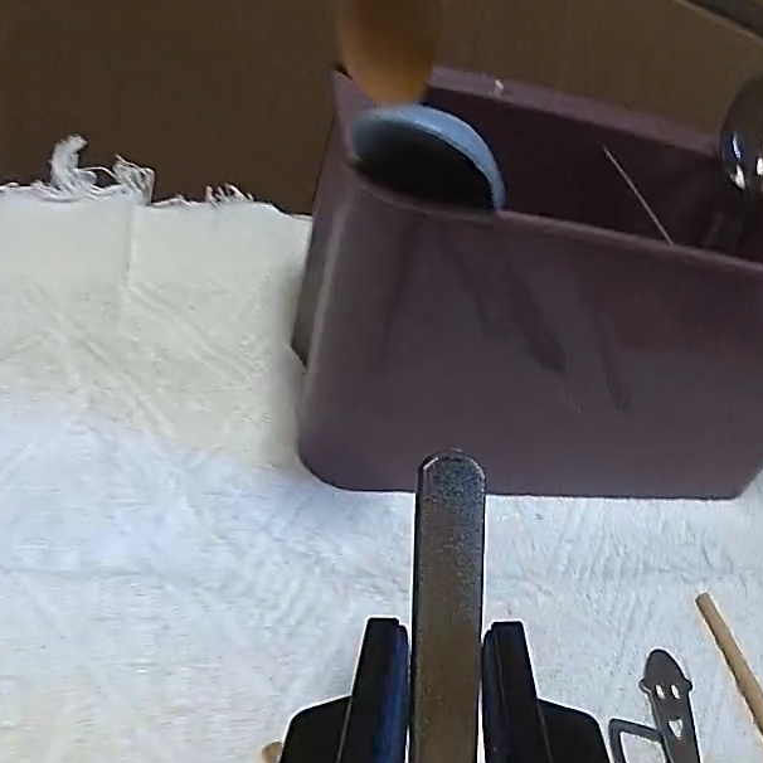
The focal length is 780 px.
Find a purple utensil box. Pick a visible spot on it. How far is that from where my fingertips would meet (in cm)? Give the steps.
Where the fingertips would meet: pixel (447, 646), depth ≈ 13.1 cm
Purple utensil box: pixel (548, 340), depth ≈ 20.7 cm
Forward = object depth - fingertip depth = 20.7 - 13.1 = 7.6 cm
Right of the fingertips ≈ 2.7 cm
Down from the fingertips ≈ -6.3 cm
Total distance = sqrt(forward^2 + right^2 + down^2) = sqrt(7.6^2 + 2.7^2 + (-6.3)^2) = 10.2 cm
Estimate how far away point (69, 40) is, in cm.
74.9
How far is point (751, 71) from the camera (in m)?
0.618
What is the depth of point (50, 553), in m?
0.194
